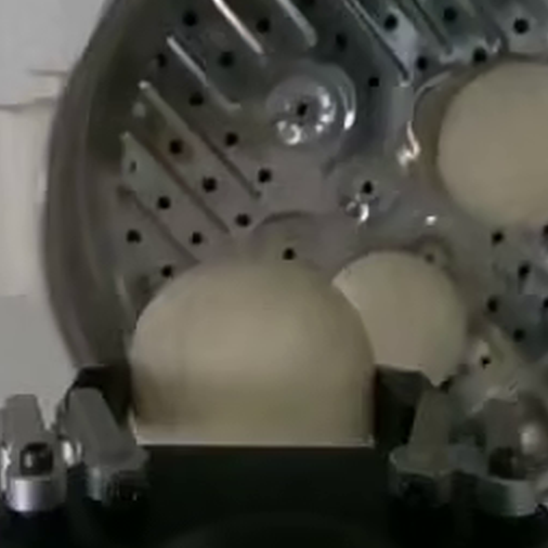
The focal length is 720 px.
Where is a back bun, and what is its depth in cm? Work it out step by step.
Location: (416, 308)
Endpoints: (378, 253), (444, 377)
Size in the image = √((444 - 378)² + (377 - 253)²) = 140 px
True size ≈ 6.8 cm
Depth = focal length × true size / size in the image = 720 × 6.8 / 140 = 35.0 cm
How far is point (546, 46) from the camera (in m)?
0.341
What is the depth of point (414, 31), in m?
0.336
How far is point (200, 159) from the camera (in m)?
0.350
